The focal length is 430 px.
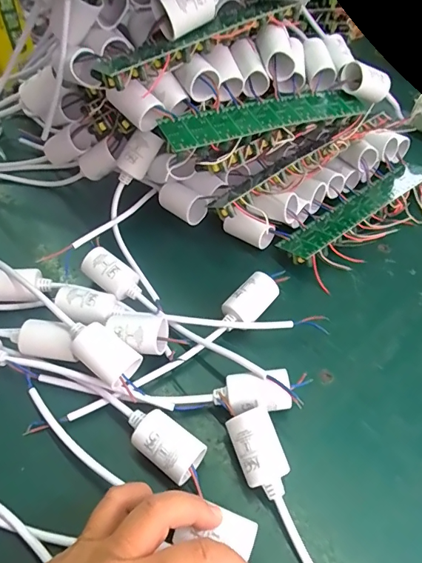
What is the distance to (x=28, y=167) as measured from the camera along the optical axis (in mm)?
476

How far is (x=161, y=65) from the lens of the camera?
330 mm

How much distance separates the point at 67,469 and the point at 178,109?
284mm

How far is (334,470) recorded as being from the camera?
0.958 ft

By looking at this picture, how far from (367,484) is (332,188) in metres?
0.273

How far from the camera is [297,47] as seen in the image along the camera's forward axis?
40.1 centimetres

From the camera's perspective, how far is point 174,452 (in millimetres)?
270

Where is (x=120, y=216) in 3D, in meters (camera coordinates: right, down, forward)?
(-0.085, -0.060, 0.405)

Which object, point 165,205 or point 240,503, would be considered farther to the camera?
point 165,205

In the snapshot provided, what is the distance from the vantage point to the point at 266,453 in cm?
27.2

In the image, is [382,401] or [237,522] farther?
[382,401]

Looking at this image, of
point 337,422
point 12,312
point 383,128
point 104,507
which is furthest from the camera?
point 383,128

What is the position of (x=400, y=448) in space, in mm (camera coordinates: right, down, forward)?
(131, 115, 300)

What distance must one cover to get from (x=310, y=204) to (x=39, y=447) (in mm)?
314

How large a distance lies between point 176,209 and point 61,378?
0.616ft

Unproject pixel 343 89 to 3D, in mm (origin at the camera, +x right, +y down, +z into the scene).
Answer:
(125, -181, 410)

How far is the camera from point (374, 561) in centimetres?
26.0

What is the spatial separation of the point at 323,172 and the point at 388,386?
20.8 centimetres

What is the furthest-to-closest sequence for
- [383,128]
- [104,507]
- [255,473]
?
[383,128] > [255,473] > [104,507]

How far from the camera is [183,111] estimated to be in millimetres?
362

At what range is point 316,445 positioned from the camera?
0.302 m

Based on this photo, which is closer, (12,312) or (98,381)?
(98,381)

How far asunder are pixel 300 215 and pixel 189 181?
112 mm
